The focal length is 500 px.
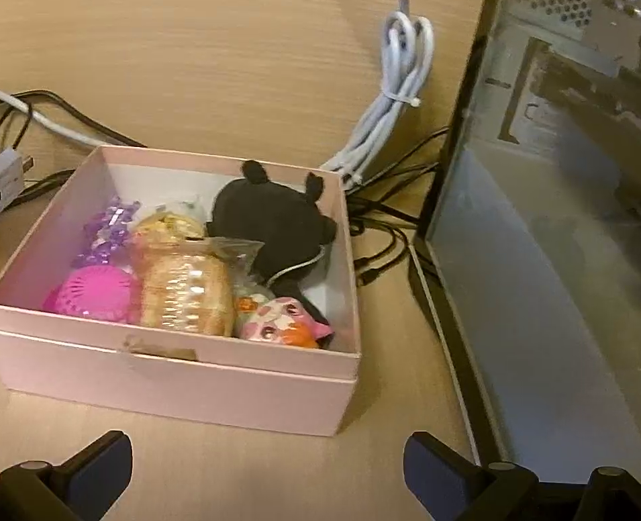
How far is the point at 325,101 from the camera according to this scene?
0.38m

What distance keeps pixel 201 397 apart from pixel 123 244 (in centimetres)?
11.8

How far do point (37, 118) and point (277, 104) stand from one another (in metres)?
0.20

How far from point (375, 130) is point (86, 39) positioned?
234mm

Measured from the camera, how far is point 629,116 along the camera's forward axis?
214 millimetres

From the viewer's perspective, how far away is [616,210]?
21.6 cm

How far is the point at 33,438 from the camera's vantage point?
8.48 inches

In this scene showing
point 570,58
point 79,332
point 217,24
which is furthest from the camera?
point 217,24

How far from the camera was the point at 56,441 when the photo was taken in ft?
0.72

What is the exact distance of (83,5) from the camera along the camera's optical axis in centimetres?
32.1

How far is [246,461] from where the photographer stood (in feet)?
0.77

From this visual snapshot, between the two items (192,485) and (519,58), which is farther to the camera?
(519,58)

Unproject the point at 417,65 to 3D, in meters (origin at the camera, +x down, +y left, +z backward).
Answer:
(-0.132, -0.067, -0.317)

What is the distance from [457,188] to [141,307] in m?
0.22

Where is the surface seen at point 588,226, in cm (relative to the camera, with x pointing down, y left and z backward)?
(-2.1, -13.8, -23.2)

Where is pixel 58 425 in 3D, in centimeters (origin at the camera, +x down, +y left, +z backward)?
(8.4, 13.6, -22.6)

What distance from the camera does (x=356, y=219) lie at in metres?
0.43

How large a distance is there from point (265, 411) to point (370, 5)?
290mm

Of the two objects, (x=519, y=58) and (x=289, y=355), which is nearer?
(x=289, y=355)

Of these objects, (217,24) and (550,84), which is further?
(217,24)

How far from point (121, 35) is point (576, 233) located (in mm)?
341

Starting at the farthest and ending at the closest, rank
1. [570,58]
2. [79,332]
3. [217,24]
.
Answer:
[217,24], [570,58], [79,332]

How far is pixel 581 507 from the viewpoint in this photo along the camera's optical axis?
2.81 inches
